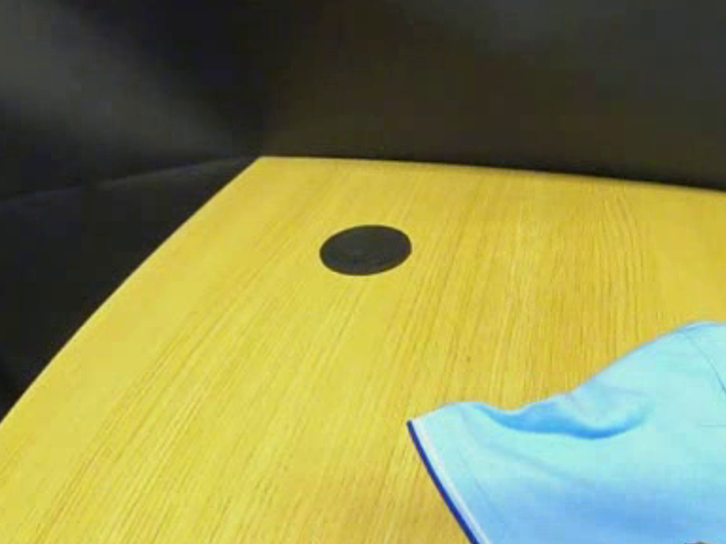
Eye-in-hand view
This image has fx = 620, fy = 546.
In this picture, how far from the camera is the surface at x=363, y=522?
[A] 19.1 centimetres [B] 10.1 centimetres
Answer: A
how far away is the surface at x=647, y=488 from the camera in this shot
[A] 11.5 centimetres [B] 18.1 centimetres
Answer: B
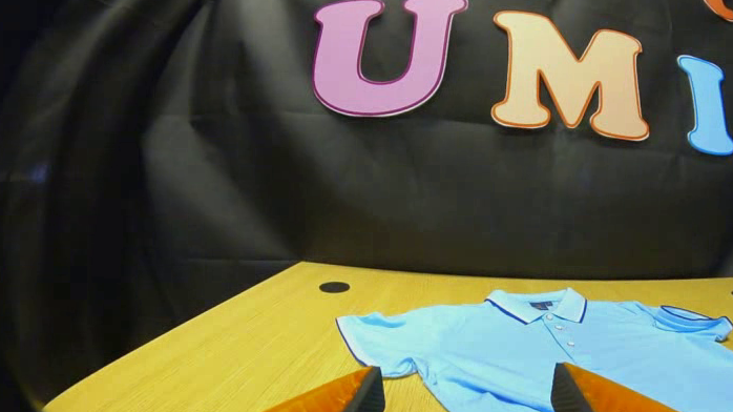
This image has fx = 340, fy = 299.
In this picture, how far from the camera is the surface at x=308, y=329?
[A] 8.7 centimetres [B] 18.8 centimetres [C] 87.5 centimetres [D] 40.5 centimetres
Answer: D
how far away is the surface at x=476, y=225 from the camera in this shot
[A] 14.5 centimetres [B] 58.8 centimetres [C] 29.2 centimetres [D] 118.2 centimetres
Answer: B
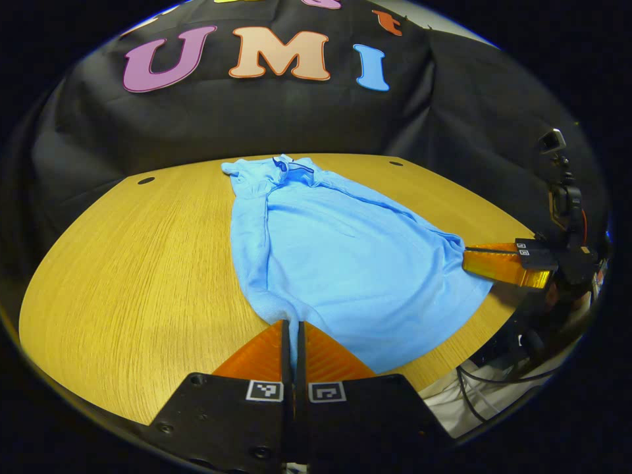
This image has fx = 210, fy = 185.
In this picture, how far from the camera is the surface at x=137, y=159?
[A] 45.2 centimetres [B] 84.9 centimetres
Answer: A
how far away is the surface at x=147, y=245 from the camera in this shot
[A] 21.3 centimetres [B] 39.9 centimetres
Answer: A
